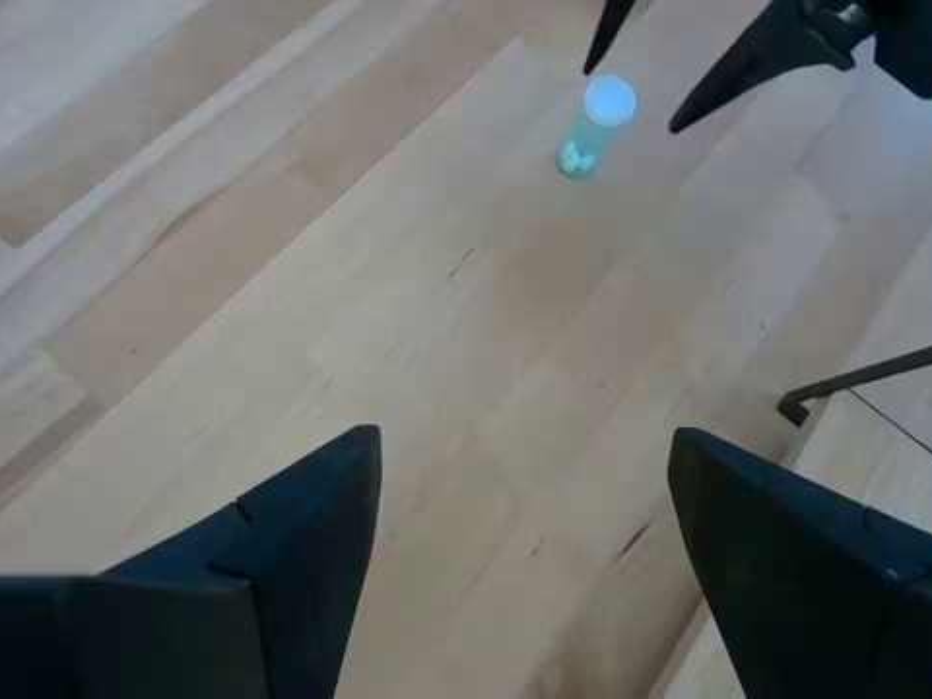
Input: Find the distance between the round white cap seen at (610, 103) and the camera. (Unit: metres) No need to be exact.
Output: 0.32 m
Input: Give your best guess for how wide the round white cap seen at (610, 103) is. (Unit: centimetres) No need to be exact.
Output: 3 cm
